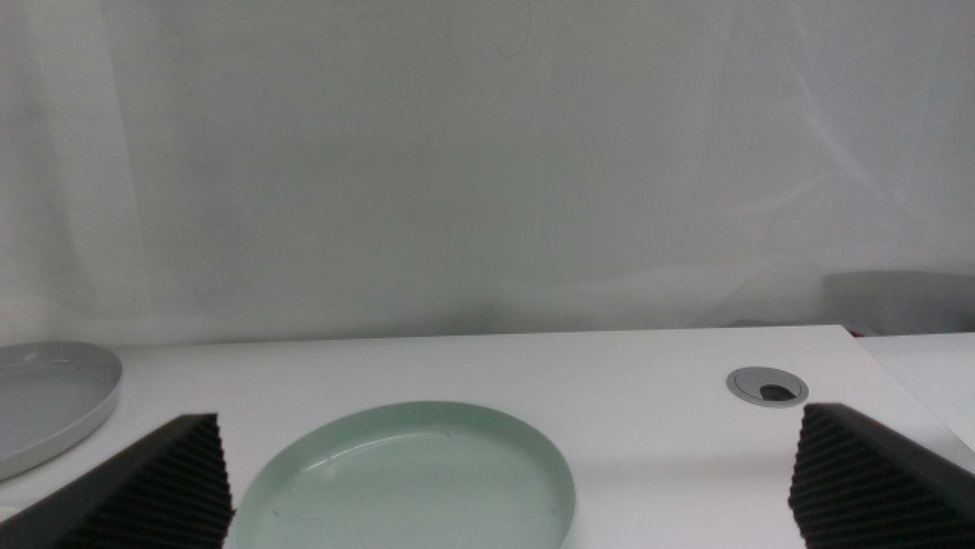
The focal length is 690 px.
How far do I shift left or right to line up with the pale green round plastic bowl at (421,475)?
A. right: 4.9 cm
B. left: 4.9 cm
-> B.
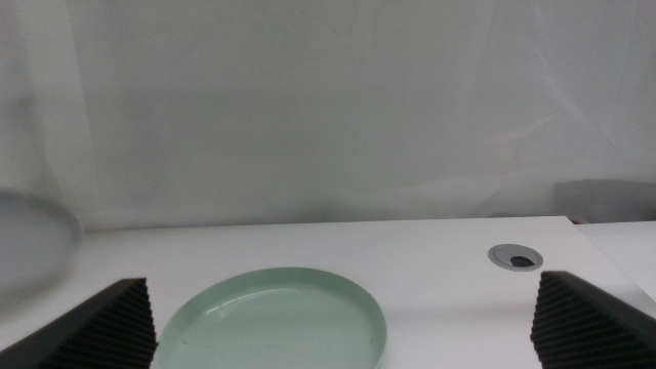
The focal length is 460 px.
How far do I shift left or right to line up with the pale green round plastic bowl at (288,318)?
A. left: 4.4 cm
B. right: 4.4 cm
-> A.
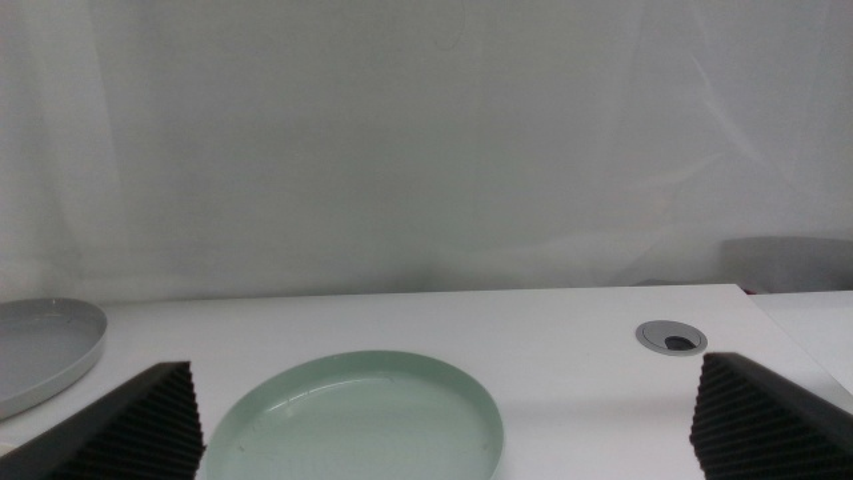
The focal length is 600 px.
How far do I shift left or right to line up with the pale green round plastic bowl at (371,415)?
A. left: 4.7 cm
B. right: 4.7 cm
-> A.
